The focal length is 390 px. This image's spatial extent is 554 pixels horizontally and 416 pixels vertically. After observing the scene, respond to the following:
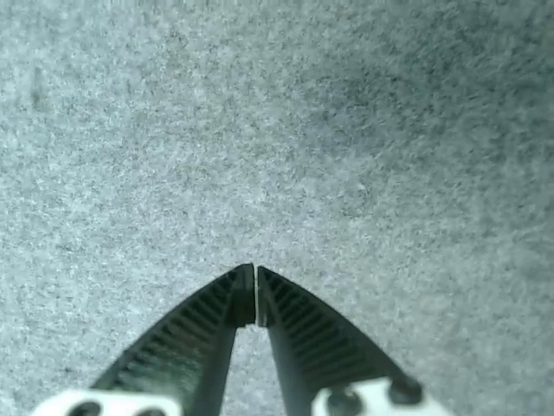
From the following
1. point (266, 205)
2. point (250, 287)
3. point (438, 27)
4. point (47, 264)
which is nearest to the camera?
point (250, 287)

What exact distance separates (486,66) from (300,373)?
15.1cm

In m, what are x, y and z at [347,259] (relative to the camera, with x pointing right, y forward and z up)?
(0.036, 0.197, -0.025)

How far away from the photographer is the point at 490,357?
0.200m

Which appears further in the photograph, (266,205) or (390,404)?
(266,205)

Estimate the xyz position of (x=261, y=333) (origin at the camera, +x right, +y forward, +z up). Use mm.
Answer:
(-8, 216, -68)

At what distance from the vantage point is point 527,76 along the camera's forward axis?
164mm

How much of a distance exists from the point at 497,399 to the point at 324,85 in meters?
0.184

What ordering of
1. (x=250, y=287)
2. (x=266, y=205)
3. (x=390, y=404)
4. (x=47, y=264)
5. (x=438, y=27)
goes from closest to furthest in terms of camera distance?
(x=390, y=404)
(x=250, y=287)
(x=438, y=27)
(x=266, y=205)
(x=47, y=264)

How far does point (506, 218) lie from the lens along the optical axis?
0.181 m

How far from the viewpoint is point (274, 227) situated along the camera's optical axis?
19.8 cm

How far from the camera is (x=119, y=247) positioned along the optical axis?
0.699 ft

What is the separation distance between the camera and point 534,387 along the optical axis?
0.199 metres

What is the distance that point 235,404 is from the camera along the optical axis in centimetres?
23.1

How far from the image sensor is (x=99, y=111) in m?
0.194

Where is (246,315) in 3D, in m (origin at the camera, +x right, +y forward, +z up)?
(-0.009, 0.123, -0.034)

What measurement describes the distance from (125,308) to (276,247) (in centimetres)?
9.6

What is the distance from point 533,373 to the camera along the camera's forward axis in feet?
0.648

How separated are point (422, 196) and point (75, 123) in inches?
6.87

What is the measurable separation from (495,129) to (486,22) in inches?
1.75

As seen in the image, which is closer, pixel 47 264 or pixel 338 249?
pixel 338 249

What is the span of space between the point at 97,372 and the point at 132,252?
3.34 inches

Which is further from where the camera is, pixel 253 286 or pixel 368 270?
pixel 368 270
